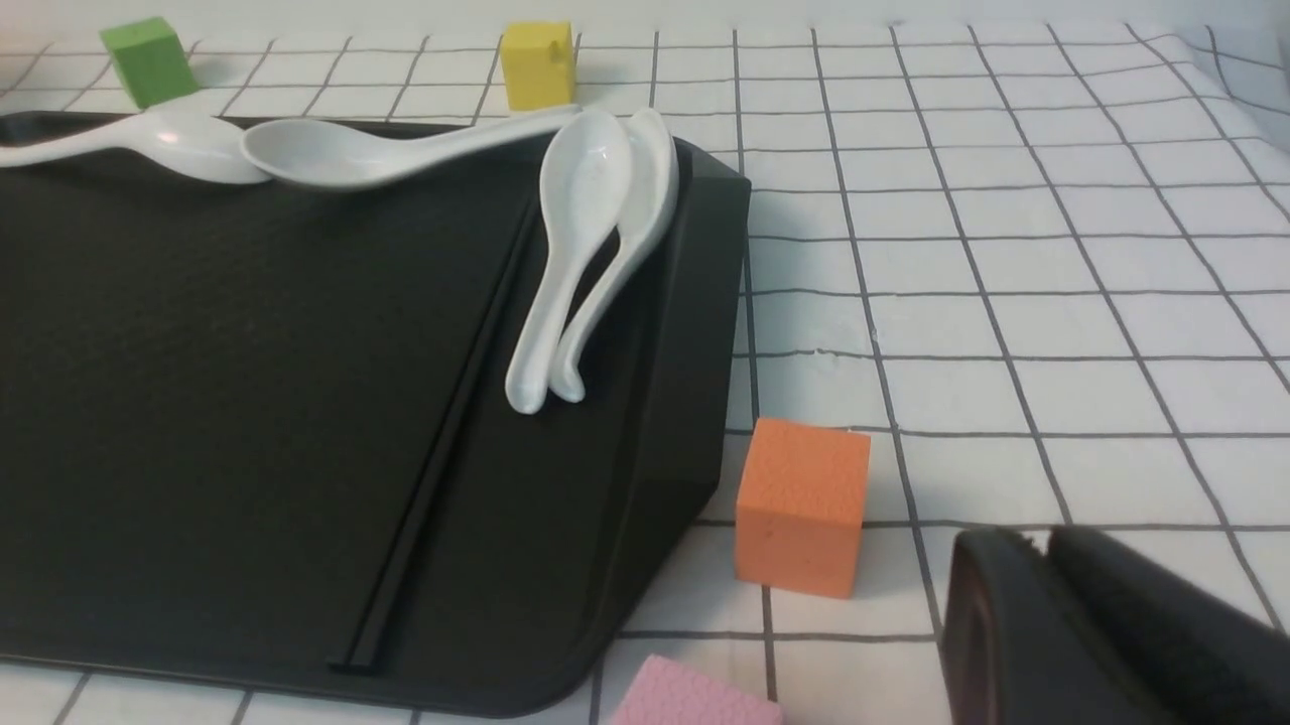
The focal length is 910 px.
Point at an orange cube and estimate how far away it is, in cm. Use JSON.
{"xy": [802, 503], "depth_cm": 21.9}
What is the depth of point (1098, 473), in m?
0.26
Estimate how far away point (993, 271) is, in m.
0.33
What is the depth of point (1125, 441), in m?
0.27
